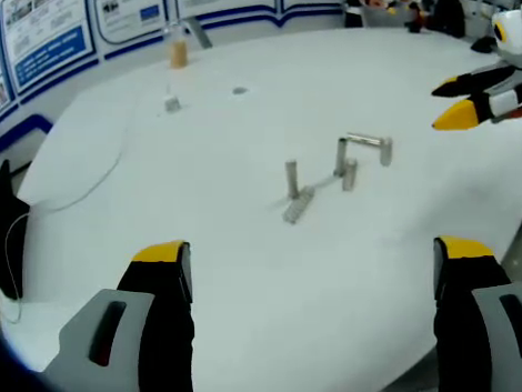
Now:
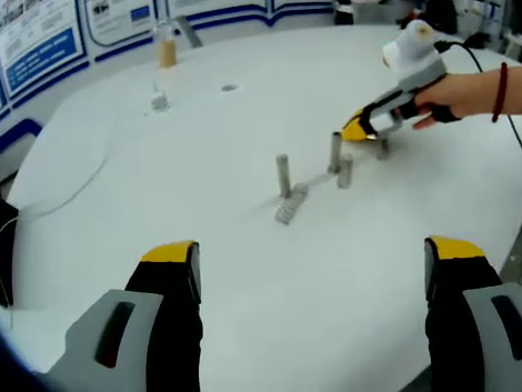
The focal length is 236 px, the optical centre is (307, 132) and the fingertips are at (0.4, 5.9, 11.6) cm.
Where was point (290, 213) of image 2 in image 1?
[298, 213]
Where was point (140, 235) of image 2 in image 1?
[151, 231]
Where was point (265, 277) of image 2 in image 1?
[272, 273]
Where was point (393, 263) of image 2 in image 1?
[397, 262]
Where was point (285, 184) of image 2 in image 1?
[293, 187]
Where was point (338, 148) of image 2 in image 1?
[343, 152]
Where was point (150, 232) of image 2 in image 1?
[160, 229]
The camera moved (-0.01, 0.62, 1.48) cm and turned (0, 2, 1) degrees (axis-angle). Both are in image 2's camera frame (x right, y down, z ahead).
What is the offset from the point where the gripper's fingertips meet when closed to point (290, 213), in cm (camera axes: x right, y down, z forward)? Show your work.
Match in image 1: (298, 213)
Lens distortion: small
Without the rotation = (298, 213) rotated by (0, -2, -1) degrees = (291, 213)
Disparity in x = 291 - 290 = 1 px, too small to triangulate
Depth by eye ≈ 25.0 cm
Right of the camera ≈ -1.9 cm
Down from the camera ≈ 8.9 cm
Offset = (right, down, depth) - fingertips = (-1.9, 8.9, 25.0) - (0.4, 5.9, 11.6) = (-2.3, 3.0, 13.4) cm
Is that point where the fingertips would close? no
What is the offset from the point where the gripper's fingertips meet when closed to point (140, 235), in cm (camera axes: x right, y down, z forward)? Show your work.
Match in image 1: (151, 231)
Lens distortion: too large to triangulate
Depth by eye ≈ 20.6 cm
Right of the camera ≈ -19.7 cm
Down from the camera ≈ 12.2 cm
Offset = (right, down, depth) - fingertips = (-19.7, 12.2, 20.6) - (0.4, 5.9, 11.6) = (-20.1, 6.3, 9.0) cm
Is that point where the fingertips would close? no
